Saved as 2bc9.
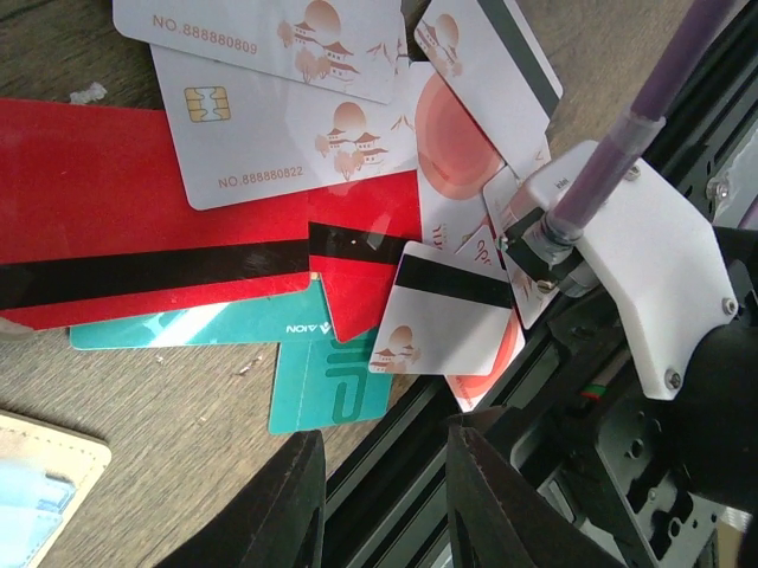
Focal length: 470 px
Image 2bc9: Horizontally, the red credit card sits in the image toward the left.
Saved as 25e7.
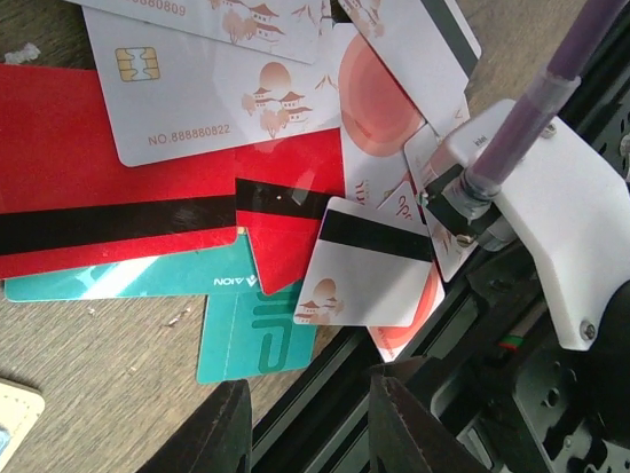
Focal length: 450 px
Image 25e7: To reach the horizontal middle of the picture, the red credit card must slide right.
